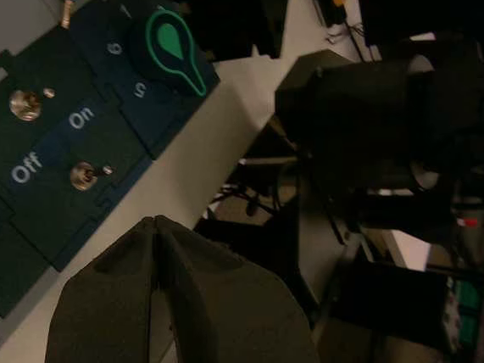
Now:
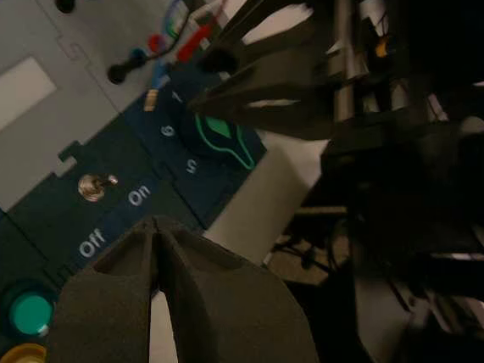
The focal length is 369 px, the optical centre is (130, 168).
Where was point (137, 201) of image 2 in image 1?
[79, 124]
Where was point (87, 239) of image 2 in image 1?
[21, 163]
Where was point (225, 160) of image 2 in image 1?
[177, 86]
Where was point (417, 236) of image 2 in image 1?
[359, 171]
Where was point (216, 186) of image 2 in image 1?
[166, 114]
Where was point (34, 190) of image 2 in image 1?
out of view
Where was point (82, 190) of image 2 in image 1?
[14, 107]
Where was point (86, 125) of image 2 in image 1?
[19, 32]
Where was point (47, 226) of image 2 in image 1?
out of view
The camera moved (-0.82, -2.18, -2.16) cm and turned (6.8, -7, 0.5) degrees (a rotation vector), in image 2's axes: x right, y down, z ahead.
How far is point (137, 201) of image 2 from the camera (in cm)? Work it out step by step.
Match in image 1: (79, 124)
Lens distortion: small
With the camera's turn undone = (79, 124) rotated by (-6.8, 7, -0.5) degrees = (124, 168)
Parallax in y = 168 - 201 = -33 px
Pixels from centre = 168 - 168 = 0 px
Depth = (focal length * move down - pixels from centre * move ahead) / parallax = (369 * (-2.18) - 0 * (-2.16)) / (-33) = (-804.42 - 0) / (-33) = -804.42 / (-33) = 24.4 cm
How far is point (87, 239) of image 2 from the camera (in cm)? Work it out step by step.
Match in image 1: (21, 163)
Lens distortion: small
With the camera's turn undone = (21, 163) rotated by (-6.8, 7, -0.5) degrees = (68, 207)
Parallax in y = 207 - 239 = -32 px
Pixels from centre = 207 - 168 = 39 px
Depth = (focal length * move down - pixels from centre * move ahead) / parallax = (369 * (-2.18) - 39 * (-2.16)) / (-32) = (-804.42 - (-84.24)) / (-32) = -720.18 / (-32) = 22.5 cm
